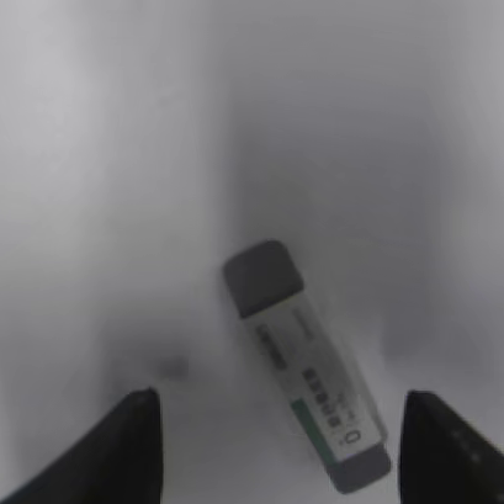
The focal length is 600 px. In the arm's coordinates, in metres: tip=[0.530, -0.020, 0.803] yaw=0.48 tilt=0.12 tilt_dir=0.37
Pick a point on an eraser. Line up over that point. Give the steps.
Eraser: at (306, 365)
Going straight down, the gripper lands at: (268, 382)
Error right in the image ≈ 0.009 m
Error up in the image ≈ 0.003 m
Image right, in the arm's axes = (cos(yaw), sin(yaw)) = (cos(0.48), sin(0.48)) = (0.887, 0.462)
Image up, in the arm's axes = (-sin(yaw), cos(yaw)) = (-0.462, 0.887)
Move = error right × image right + error up × image up = 0.009 × (0.887, 0.462) + 0.003 × (-0.462, 0.887) = (0.007, 0.007) m
New position = tip + move = (0.530, -0.020) + (0.007, 0.007) = (0.537, -0.013) m
Length of the move = √(0.007² + 0.007²) = 0.010 m
Lined up before moving (within 0.02 m)? 0.010 < 0.02, so yes
